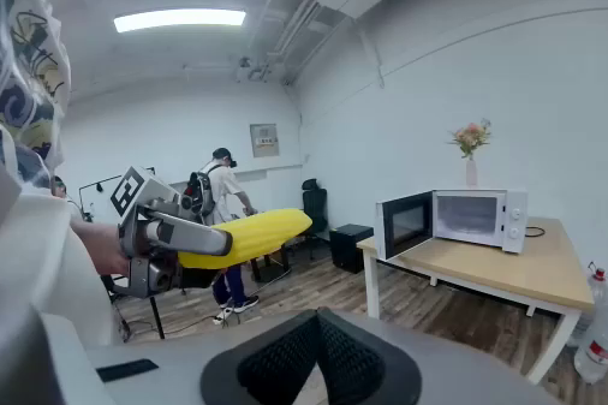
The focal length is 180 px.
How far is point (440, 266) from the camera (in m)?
0.593
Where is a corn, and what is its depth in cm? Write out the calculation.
Location: (239, 236)
Endpoints: (239, 219), (250, 260)
Apparent span = sqrt((250 - 239)^2 + (260 - 219)^2) = 42 px
Actual span: about 4.3 cm
Depth = focal length * actual span / apparent span = 180 * 4.3 / 42 = 18.4 cm
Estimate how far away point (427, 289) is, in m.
1.494
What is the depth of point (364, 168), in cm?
201.9
